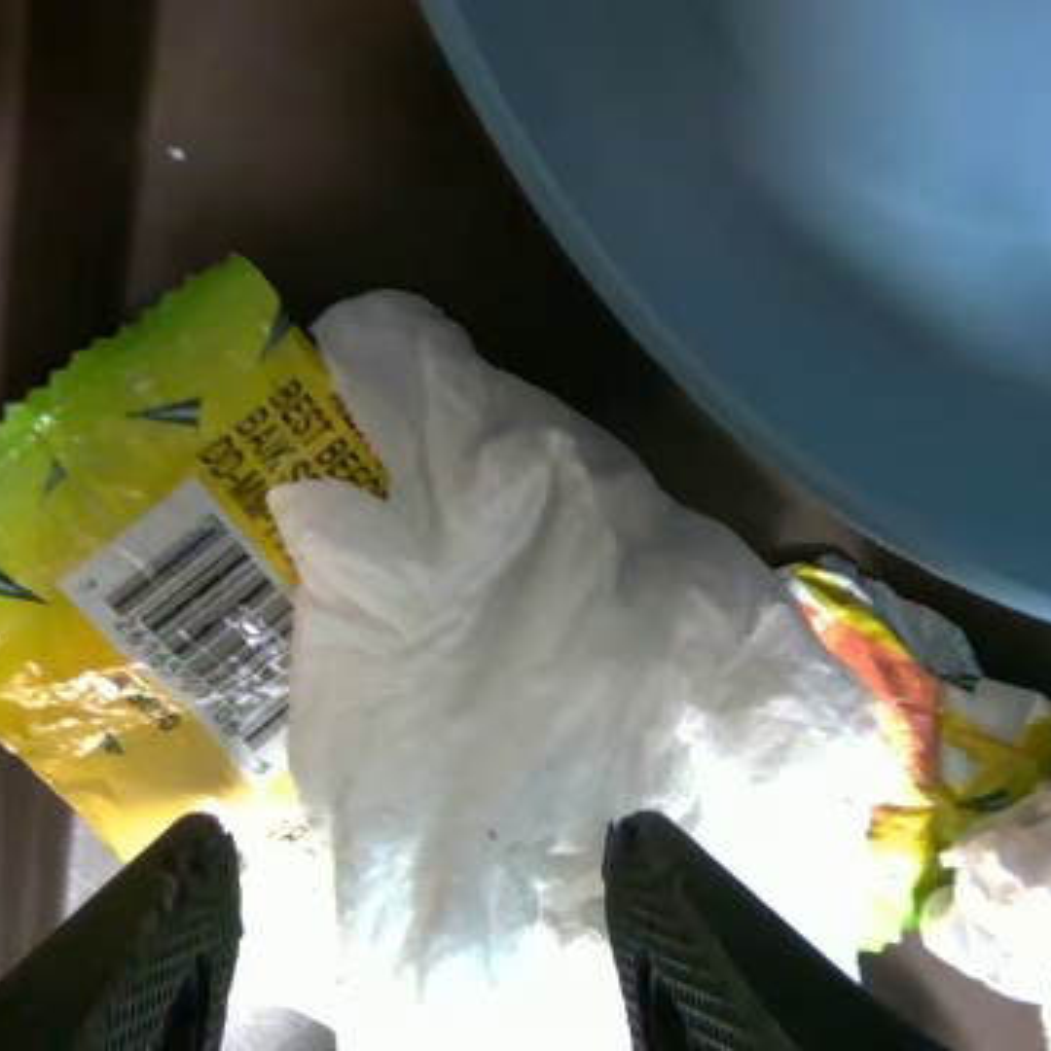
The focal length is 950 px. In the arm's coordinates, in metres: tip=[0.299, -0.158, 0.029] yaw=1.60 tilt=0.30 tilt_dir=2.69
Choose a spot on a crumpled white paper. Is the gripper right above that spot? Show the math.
Crumpled white paper: at (494, 643)
Where the gripper would land: (403, 863)
Gap right in the picture ≈ 0.009 m
Gap up in the picture ≈ 0.022 m
Picture right, in the arm's axes = (cos(yaw), sin(yaw)) = (cos(1.60), sin(1.60)) = (-0.029, 1.000)
Picture up, in the arm's axes = (-sin(yaw), cos(yaw)) = (-1.000, -0.029)
Move = gap right × picture right + gap up × picture up = 0.009 × (-0.029, 1.000) + 0.022 × (-1.000, -0.029) = (-0.022, 0.008) m
New position = tip + move = (0.299, -0.158) + (-0.022, 0.008) = (0.277, -0.150) m
Distance to move = √((-0.022)² + 0.008²) = 0.023 m
Lined up (within 0.02 m)? 0.023 ≥ 0.02, so no
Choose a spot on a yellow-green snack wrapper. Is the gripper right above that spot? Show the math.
Yellow-green snack wrapper: at (100, 556)
Where the gripper would land: (403, 863)
Gap right in the picture ≈ -0.029 m
Gap up in the picture ≈ 0.030 m
Picture right, in the arm's axes = (cos(yaw), sin(yaw)) = (cos(1.60), sin(1.60)) = (-0.029, 1.000)
Picture up, in the arm's axes = (-sin(yaw), cos(yaw)) = (-1.000, -0.029)
Move = gap right × picture right + gap up × picture up = -0.029 × (-0.029, 1.000) + 0.030 × (-1.000, -0.029) = (-0.029, -0.030) m
New position = tip + move = (0.299, -0.158) + (-0.029, -0.030) = (0.270, -0.188) m
Distance to move = √((-0.029)² + (-0.030)²) = 0.042 m
Lined up (within 0.02 m)? 0.042 ≥ 0.02, so no
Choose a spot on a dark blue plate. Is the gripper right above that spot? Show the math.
Dark blue plate: at (932, 267)
Where the gripper would land: (403, 863)
Gap right in the picture ≈ 0.073 m
Gap up in the picture ≈ 0.062 m
Picture right, in the arm's axes = (cos(yaw), sin(yaw)) = (cos(1.60), sin(1.60)) = (-0.029, 1.000)
Picture up, in the arm's axes = (-sin(yaw), cos(yaw)) = (-1.000, -0.029)
Move = gap right × picture right + gap up × picture up = 0.073 × (-0.029, 1.000) + 0.062 × (-1.000, -0.029) = (-0.064, 0.071) m
New position = tip + move = (0.299, -0.158) + (-0.064, 0.071) = (0.235, -0.087) m
Distance to move = √((-0.064)² + 0.071²) = 0.096 m
Lined up (within 0.02 m)? 0.096 ≥ 0.02, so no
